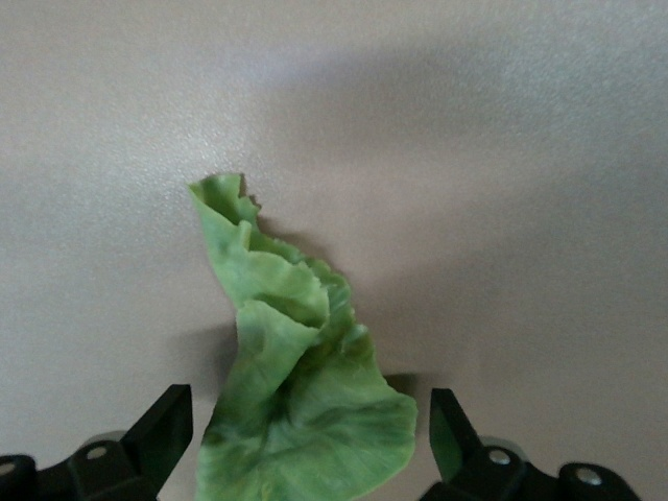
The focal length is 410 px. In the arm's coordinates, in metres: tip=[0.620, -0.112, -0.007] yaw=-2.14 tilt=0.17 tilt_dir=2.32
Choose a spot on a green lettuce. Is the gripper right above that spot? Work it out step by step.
Green lettuce: at (282, 343)
Where the gripper would land: (311, 407)
Gap right in the picture ≈ -0.005 m
Gap up in the picture ≈ 0.042 m
Picture right, in the arm's axes = (cos(yaw), sin(yaw)) = (cos(-2.14), sin(-2.14)) = (-0.539, -0.842)
Picture up, in the arm's axes = (-sin(yaw), cos(yaw)) = (0.842, -0.539)
Move = gap right × picture right + gap up × picture up = -0.005 × (-0.539, -0.842) + 0.042 × (0.842, -0.539) = (0.038, -0.018) m
Goal = tip + move = (0.620, -0.112) + (0.038, -0.018) = (0.658, -0.130) m
Length of the move = √(0.038² + (-0.018)²) = 0.042 m
Lined up (within 0.02 m)? 0.042 ≥ 0.02, so no
